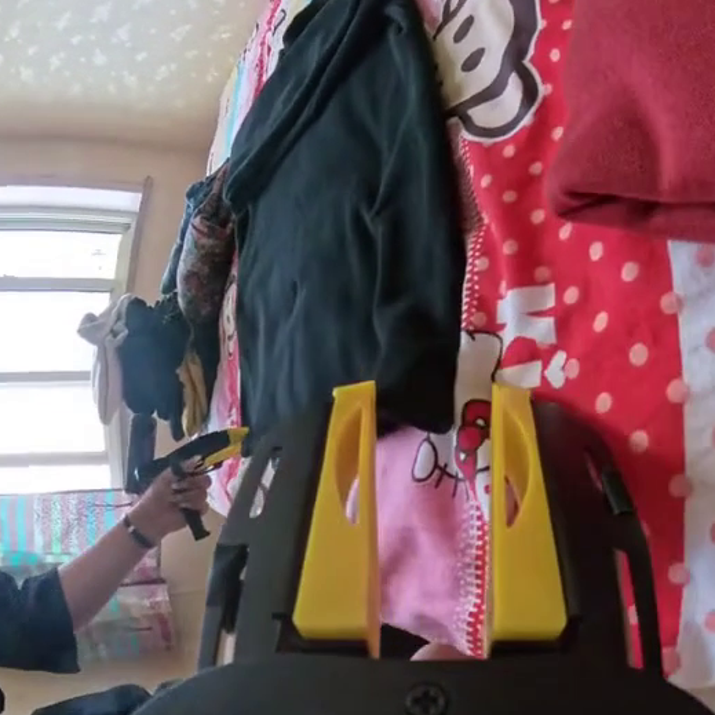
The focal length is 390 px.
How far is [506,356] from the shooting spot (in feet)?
0.541

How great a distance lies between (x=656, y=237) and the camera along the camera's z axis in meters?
0.106

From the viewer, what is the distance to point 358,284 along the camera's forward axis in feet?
1.004

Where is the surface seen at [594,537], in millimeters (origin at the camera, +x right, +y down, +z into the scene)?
(47, 36, 62)

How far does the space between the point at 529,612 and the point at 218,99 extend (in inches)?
81.06

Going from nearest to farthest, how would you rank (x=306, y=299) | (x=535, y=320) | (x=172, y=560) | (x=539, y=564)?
(x=539, y=564) → (x=535, y=320) → (x=306, y=299) → (x=172, y=560)

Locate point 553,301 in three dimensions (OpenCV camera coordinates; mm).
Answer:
(80, -25, 147)

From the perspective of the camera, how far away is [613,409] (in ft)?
0.381

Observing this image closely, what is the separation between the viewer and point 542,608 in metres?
0.053

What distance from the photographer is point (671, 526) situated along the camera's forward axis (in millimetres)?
88

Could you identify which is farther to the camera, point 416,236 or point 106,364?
point 106,364

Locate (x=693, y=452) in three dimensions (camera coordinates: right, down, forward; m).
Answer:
(0.104, 0.027, 0.087)

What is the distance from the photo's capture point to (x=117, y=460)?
5.002ft

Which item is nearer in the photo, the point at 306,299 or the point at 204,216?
the point at 306,299

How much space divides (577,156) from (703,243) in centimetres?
5.1

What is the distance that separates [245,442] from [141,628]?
1.206m

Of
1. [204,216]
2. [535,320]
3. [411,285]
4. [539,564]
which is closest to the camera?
[539,564]

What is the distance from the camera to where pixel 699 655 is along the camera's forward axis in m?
0.064

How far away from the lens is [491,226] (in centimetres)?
18.3

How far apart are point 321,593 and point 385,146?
33.6 centimetres

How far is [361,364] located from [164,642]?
4.973ft

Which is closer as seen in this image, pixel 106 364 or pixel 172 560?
pixel 106 364

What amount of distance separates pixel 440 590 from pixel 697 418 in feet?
0.469
